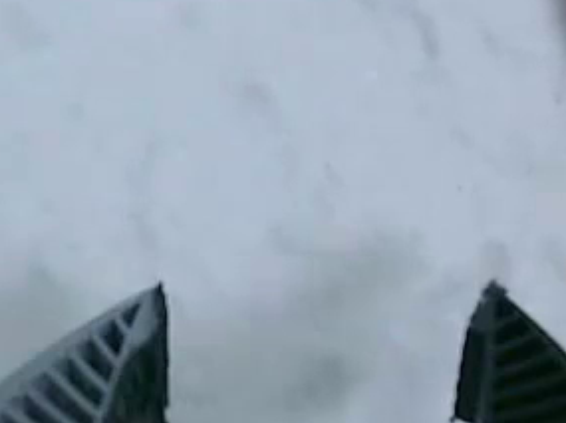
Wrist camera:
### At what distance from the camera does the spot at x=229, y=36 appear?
The distance from the camera to the spot at x=229, y=36 is 6.1 in.

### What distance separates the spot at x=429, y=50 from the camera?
The z-distance from the camera to the spot at x=429, y=50 is 6.0 in.

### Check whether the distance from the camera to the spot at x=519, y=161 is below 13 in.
Yes

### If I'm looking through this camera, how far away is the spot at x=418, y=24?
The spot at x=418, y=24 sits 6.0 in from the camera.

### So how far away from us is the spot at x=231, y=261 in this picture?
The estimated depth of the spot at x=231, y=261 from the camera is 5.9 in.

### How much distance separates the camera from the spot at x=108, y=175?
The camera is separated from the spot at x=108, y=175 by 6.0 in.

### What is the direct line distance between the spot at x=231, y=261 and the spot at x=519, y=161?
As the crow flies, the spot at x=231, y=261 to the spot at x=519, y=161 is 2.0 in.

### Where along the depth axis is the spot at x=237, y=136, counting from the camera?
The distance from the camera to the spot at x=237, y=136 is 6.0 in.

